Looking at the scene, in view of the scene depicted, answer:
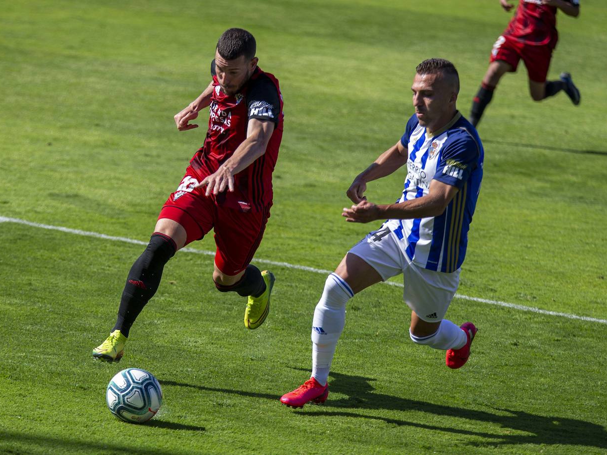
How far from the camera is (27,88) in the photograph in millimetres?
28739

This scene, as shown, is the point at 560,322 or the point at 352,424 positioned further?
the point at 560,322

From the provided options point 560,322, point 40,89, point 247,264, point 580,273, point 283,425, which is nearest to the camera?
point 283,425

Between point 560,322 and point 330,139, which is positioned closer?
point 560,322

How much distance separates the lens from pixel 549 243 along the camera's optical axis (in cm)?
1863

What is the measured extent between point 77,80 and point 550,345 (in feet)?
59.7

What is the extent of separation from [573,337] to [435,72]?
4.22 metres

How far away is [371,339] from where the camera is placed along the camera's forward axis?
1297 centimetres

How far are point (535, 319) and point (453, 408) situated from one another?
362cm

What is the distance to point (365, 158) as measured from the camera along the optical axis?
24.5 metres

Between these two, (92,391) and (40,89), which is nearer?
(92,391)

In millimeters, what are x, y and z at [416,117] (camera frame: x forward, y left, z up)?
(10634, -678, 659)

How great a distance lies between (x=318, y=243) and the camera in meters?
17.7

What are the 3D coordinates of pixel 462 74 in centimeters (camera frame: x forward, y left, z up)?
(3626, -324, 312)

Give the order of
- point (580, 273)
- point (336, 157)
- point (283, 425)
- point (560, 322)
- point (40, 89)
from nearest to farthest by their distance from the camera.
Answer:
point (283, 425)
point (560, 322)
point (580, 273)
point (336, 157)
point (40, 89)

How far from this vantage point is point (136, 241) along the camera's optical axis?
1690 centimetres

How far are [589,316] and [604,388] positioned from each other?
296cm

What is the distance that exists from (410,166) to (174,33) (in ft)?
94.5

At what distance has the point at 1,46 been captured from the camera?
33.7 m

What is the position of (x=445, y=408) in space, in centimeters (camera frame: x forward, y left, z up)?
(1079, -86, -110)

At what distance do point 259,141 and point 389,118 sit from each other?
18.4 m

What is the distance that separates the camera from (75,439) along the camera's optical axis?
29.2 ft

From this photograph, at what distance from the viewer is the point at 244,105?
11468 mm
